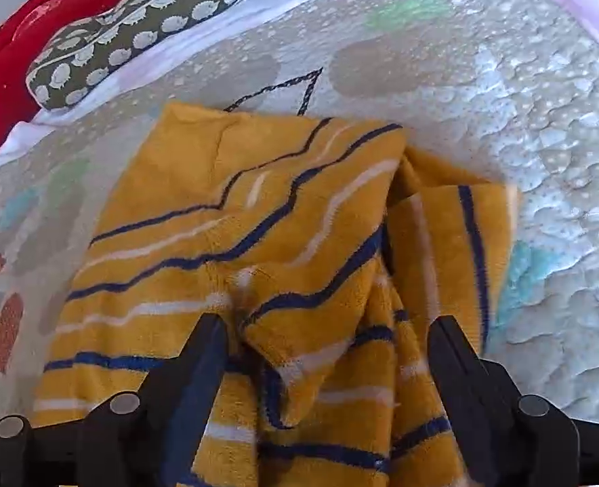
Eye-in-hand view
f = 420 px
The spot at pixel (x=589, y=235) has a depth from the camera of 156 millimeters.
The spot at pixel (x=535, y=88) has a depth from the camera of 209 millimeters.
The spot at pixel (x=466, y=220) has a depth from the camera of 159 millimeters.
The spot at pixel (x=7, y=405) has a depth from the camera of 278 millimeters.
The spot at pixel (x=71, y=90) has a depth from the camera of 562 millimeters.
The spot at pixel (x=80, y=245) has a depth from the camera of 345 millimeters.
